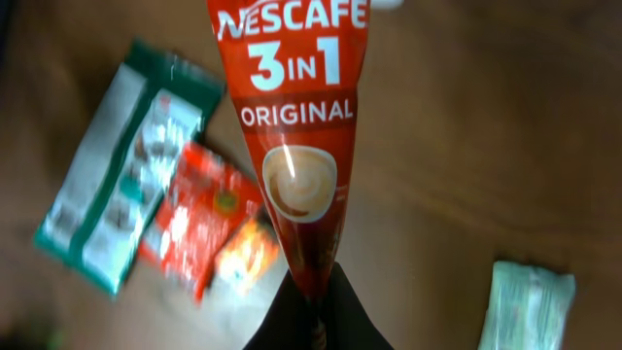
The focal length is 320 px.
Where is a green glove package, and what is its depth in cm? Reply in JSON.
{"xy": [162, 96], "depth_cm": 37.5}
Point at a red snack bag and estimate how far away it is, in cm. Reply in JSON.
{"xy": [212, 199], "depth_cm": 36.4}
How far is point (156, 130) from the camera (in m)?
0.374
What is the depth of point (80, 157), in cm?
40.0
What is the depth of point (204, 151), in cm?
37.3
